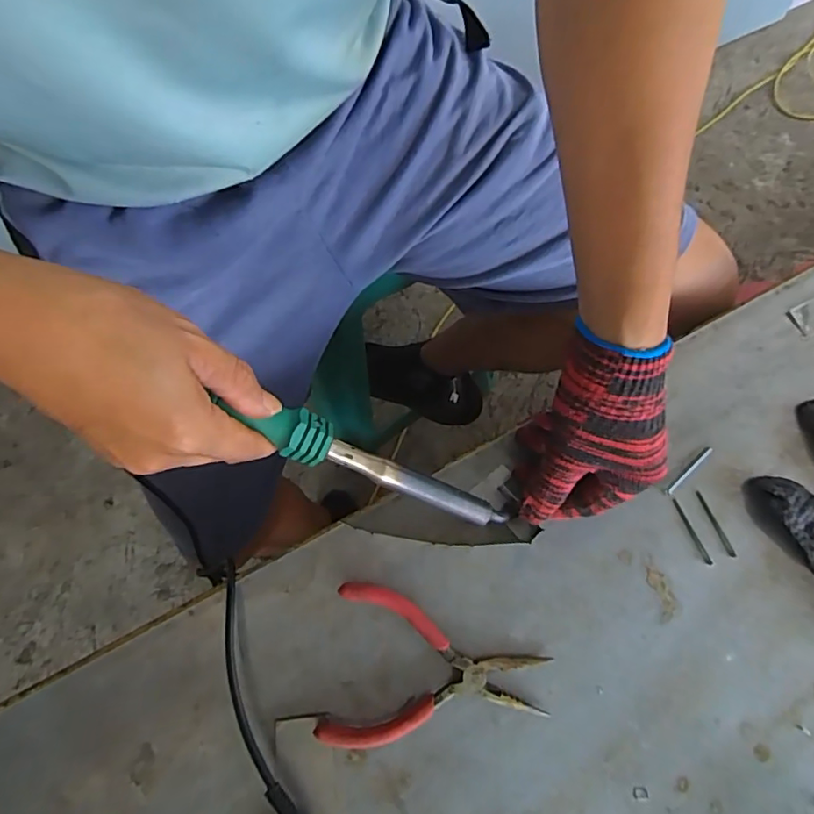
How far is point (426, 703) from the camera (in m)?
0.359
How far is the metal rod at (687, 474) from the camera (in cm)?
40.7
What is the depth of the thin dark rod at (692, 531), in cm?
39.7
